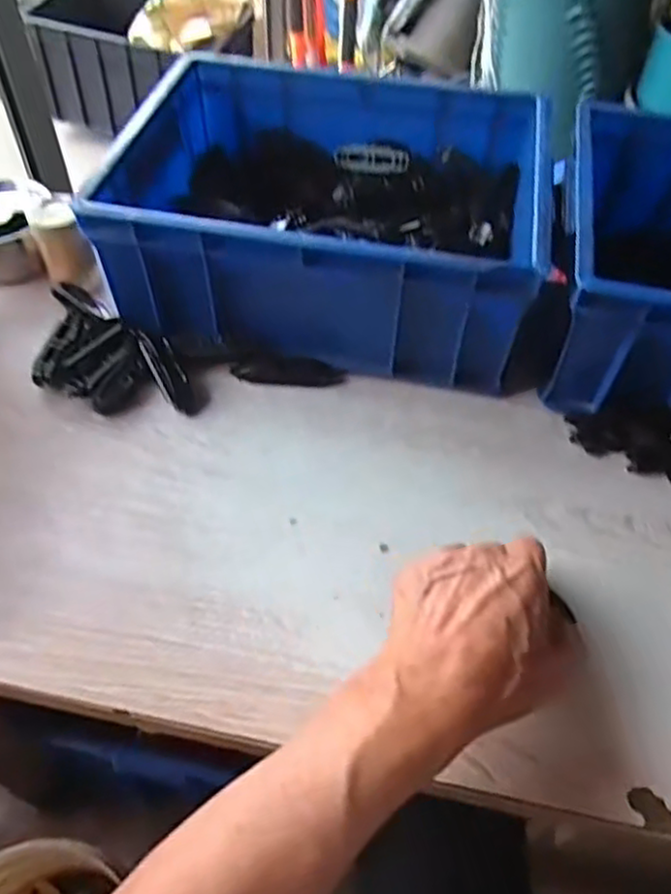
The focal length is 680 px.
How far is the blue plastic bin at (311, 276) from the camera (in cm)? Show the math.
Edge pixels: (72, 204), (549, 270)
Real size ≈ 41.2 cm
Size in the image = √((549 - 72)² + (270 - 204)²) = 482 px
Depth = focal length × real size / size in the image = 680 × 41.2 / 482 = 58.1 cm
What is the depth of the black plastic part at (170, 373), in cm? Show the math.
Edge pixels: (139, 330), (190, 416)
Real size ≈ 7.9 cm
Size in the image = √((190 - 139)² + (416 - 330)²) = 100 px
Depth = focal length × real size / size in the image = 680 × 7.9 / 100 = 53.7 cm
